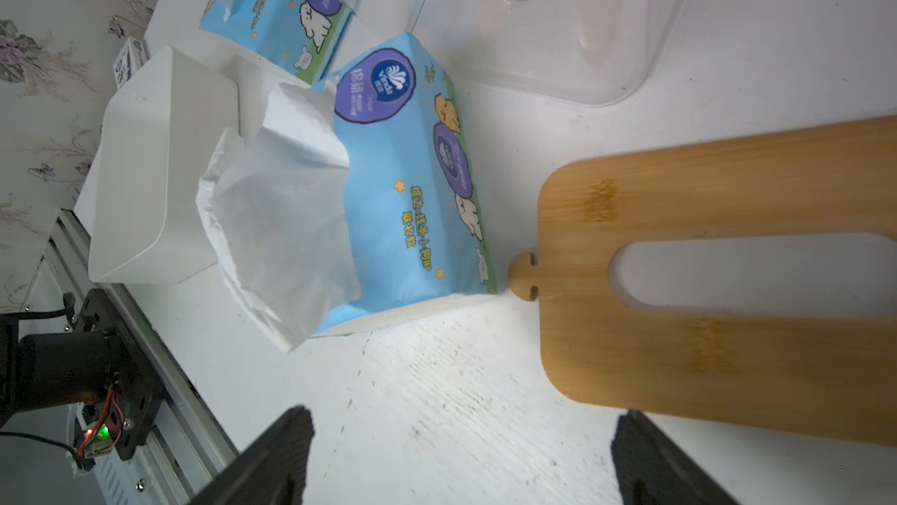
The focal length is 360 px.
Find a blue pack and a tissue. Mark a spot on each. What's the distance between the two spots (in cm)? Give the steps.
Blue pack: pixel (418, 243), depth ≈ 15.2 cm
Tissue: pixel (270, 188), depth ≈ 15.7 cm
Offset in the image plane ≈ 7.0 cm
Depth offset = 15.7 - 15.2 = 0.5 cm
Total distance = √(offset in the image plane² + depth offset²) = √(7.0² + 0.5²) = 7.0 cm
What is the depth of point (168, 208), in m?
0.267
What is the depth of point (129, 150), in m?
0.365
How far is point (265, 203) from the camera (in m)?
0.153
